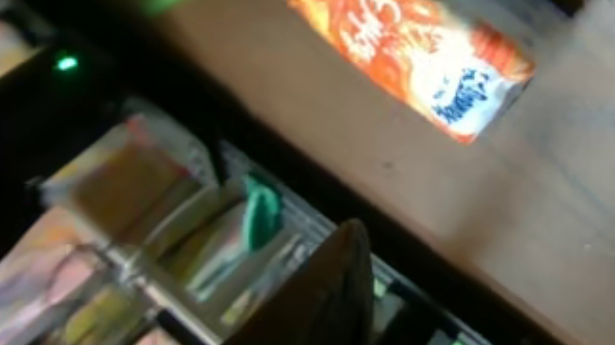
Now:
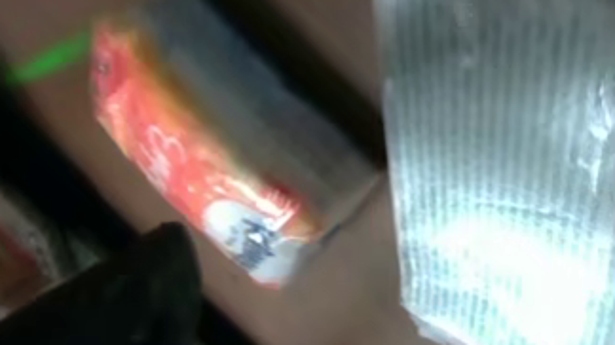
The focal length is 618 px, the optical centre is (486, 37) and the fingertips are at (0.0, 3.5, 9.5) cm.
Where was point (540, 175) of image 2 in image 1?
out of view
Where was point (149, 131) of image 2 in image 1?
out of view
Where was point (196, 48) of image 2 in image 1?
out of view
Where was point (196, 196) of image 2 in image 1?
[407, 55]
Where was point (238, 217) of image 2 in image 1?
[452, 66]
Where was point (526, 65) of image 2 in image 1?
out of view
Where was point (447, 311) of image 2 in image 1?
out of view
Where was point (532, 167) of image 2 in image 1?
out of view
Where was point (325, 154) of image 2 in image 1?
[524, 3]
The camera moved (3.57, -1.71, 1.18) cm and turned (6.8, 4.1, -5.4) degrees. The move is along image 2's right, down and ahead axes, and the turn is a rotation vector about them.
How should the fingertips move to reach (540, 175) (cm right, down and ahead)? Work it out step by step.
Match in image 1: out of view, so can't triangulate
Depth by eye ≈ 9.4 cm
Right of the camera = (x - centre x) · depth / focal length = (540 - 486) · 9.4 / 618 = 0.8 cm
Down from the camera = (y - centre y) · depth / focal length = (175 - 37) · 9.4 / 618 = 2.1 cm
From the fingertips = (right, down, depth) - fingertips = (0.8, 2.1, 9.4) - (0.0, 3.5, 9.5) = (0.8, -1.4, -0.1) cm
Would closing now pinch that exact spot? maybe
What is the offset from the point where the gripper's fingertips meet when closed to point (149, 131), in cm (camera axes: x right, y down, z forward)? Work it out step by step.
Match in image 1: out of view, so can't triangulate
Depth by eye ≈ 14.4 cm
Right of the camera = (x - centre x) · depth / focal length = (149 - 486) · 14.4 / 618 = -7.9 cm
Down from the camera = (y - centre y) · depth / focal length = (131 - 37) · 14.4 / 618 = 2.2 cm
From the fingertips = (right, down, depth) - fingertips = (-7.9, 2.2, 14.4) - (0.0, 3.5, 9.5) = (-7.9, -1.3, 4.9) cm
Would closing now pinch that exact spot? no
